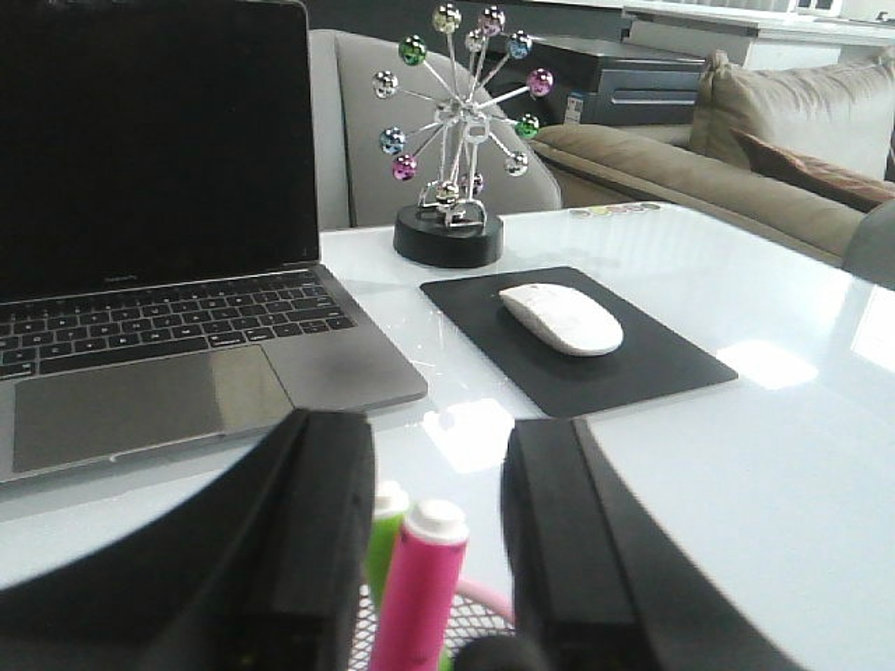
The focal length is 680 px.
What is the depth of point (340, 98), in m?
0.861
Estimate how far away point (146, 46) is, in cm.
47.8
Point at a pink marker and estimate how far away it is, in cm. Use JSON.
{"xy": [427, 559], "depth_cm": 11.5}
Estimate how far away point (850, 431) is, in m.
0.444
